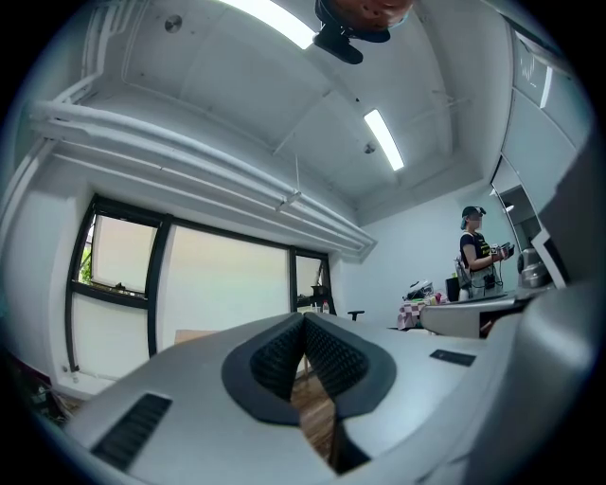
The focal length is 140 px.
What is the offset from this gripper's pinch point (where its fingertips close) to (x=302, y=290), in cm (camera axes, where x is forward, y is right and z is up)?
(212.8, 0.3, -75.0)

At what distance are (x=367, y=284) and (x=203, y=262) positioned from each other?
117.93 inches

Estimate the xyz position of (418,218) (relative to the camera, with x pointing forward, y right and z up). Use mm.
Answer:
(2404, 2344, 453)

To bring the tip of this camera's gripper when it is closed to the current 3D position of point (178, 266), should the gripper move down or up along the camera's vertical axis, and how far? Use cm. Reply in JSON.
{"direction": "down", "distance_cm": 19.4}

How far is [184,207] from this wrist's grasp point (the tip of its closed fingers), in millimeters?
1417

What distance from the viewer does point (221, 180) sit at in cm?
104.3

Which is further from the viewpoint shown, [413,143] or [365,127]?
[413,143]

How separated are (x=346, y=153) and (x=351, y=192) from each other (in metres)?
1.133

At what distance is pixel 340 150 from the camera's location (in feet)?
6.864

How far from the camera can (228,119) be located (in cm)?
141.4

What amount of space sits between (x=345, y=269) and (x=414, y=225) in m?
1.688

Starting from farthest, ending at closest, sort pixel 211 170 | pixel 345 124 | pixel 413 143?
pixel 413 143, pixel 345 124, pixel 211 170

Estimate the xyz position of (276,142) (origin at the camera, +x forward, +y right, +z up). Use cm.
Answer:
(185.6, -38.1, 145.6)

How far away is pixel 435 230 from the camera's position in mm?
2121

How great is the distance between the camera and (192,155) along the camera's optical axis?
0.824 metres

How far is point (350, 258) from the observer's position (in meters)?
2.866

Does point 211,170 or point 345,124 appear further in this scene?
point 345,124

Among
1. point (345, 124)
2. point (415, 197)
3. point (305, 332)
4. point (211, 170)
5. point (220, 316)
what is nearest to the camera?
point (305, 332)

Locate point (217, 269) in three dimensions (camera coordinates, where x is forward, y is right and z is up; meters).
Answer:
(1.367, -0.892, -0.304)

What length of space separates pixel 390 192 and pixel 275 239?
9.391ft

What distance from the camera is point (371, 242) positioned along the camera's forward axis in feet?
9.635

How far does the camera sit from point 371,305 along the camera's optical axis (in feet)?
8.742

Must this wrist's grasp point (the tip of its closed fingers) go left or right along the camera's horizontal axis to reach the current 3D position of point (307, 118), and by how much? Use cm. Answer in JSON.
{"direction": "right", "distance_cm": 6.0}

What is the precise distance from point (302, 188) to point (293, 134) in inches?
31.53

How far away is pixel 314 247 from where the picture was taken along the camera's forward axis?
2.304m

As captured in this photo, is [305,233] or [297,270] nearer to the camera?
[305,233]

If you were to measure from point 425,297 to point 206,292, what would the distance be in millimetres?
2625
